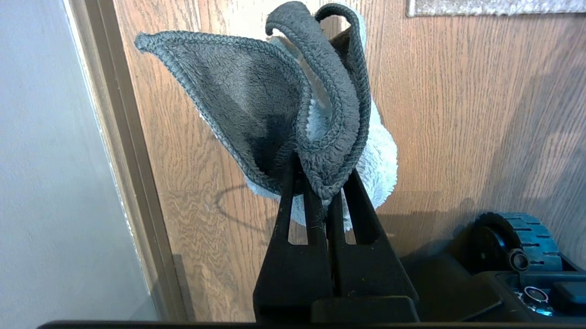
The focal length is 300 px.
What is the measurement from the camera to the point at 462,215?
538 millimetres

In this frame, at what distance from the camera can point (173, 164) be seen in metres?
0.501

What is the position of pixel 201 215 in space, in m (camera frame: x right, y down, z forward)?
(-0.168, 0.084, 0.545)

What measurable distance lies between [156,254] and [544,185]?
0.682 meters

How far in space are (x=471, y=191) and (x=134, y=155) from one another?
0.559m

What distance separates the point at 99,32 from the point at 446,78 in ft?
1.570

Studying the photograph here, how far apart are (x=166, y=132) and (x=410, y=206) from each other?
434 mm

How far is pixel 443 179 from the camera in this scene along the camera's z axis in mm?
509

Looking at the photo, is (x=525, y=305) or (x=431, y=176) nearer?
(x=525, y=305)

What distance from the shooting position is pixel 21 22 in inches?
11.29

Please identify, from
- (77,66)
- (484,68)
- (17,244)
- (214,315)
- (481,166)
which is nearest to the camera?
(17,244)

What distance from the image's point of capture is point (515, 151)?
19.09 inches

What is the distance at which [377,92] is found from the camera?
450mm

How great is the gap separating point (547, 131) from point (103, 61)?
657 mm

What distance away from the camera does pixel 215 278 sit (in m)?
0.609

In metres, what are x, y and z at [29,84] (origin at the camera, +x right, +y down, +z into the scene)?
(-0.264, -0.085, 0.296)

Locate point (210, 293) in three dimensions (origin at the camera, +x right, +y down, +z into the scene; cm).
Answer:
(-17.4, 26.1, 62.6)

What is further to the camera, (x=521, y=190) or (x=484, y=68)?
(x=521, y=190)

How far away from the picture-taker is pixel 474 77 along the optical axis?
43.7 centimetres

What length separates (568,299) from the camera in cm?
33.2

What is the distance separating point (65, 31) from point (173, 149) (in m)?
0.206

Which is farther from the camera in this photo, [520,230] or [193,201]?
[193,201]

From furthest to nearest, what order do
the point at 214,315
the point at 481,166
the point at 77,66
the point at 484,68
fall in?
the point at 214,315, the point at 481,166, the point at 484,68, the point at 77,66
